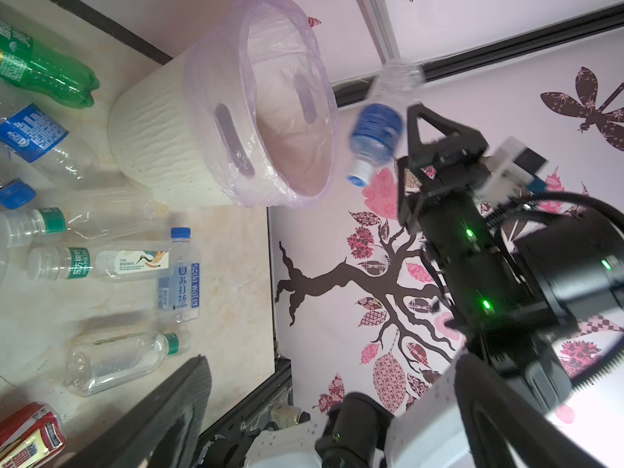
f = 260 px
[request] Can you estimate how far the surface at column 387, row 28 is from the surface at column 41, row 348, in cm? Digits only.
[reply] 71.2
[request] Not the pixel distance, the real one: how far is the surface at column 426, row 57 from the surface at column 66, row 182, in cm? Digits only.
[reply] 74.7
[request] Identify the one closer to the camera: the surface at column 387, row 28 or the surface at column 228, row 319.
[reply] surface at column 387, row 28
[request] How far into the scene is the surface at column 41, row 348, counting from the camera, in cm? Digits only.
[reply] 37.2
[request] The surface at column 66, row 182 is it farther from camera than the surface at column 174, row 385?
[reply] yes
